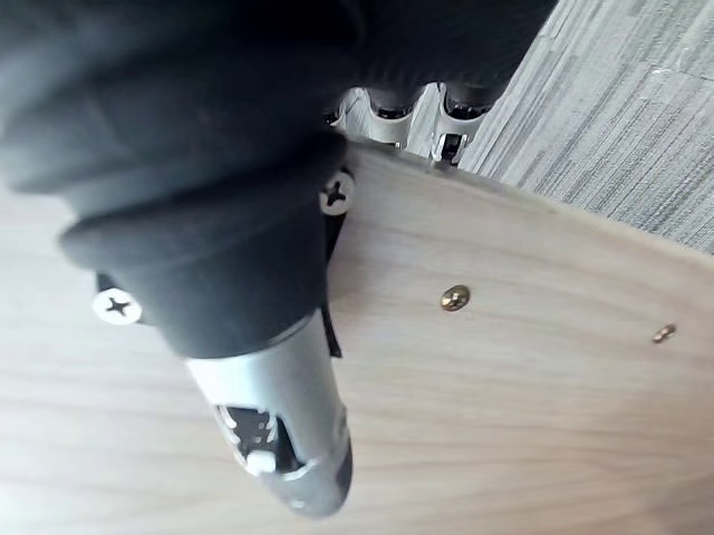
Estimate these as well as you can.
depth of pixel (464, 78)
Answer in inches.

~2.6 inches

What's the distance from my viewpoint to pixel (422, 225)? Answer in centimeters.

~10.2 centimeters

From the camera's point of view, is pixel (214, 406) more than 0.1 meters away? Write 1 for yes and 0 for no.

0

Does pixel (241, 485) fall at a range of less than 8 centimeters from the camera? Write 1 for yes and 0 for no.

0

